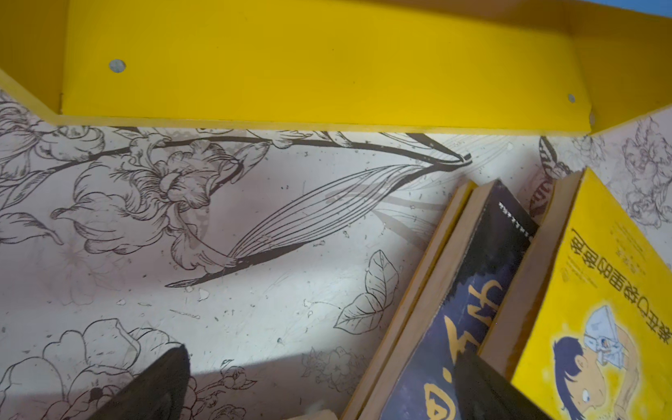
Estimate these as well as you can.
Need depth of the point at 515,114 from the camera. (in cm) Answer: About 28.4 centimetres from the camera.
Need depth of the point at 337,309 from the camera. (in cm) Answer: About 20.4 centimetres from the camera.
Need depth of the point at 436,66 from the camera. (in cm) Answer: About 26.4 centimetres from the camera.
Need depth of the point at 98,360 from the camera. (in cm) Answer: About 15.6 centimetres from the camera.
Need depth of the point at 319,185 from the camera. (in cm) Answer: About 21.9 centimetres from the camera.
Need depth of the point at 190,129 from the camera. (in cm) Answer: About 19.8 centimetres from the camera.
